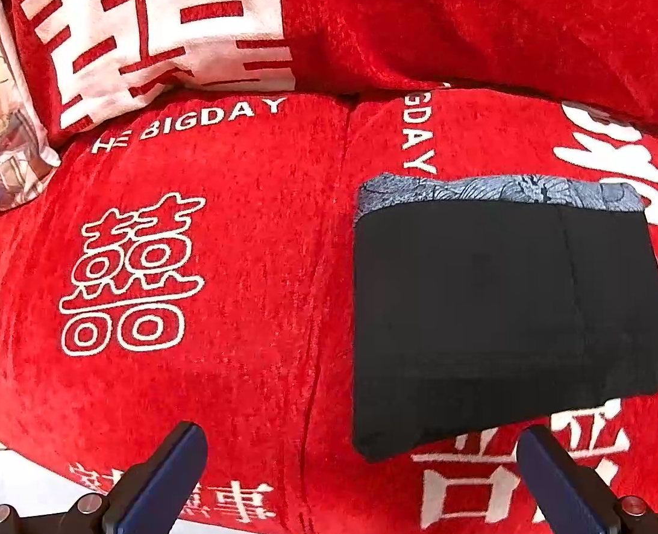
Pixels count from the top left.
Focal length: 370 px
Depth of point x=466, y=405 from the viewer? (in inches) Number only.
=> 8.3
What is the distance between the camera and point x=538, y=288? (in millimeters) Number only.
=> 231
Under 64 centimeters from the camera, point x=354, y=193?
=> yep
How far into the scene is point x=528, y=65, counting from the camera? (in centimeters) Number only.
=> 33.8
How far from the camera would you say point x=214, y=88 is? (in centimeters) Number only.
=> 43.9
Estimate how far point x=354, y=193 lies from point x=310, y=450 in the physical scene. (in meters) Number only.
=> 0.252
